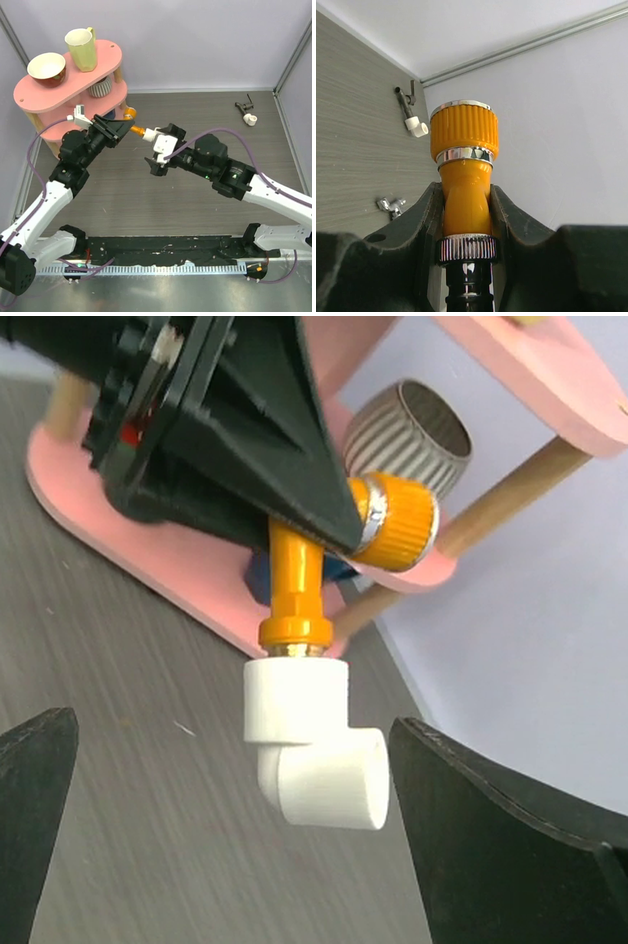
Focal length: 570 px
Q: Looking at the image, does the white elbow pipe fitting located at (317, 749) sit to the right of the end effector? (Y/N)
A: Y.
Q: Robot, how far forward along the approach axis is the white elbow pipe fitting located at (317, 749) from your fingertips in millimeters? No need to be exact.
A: 14 mm.
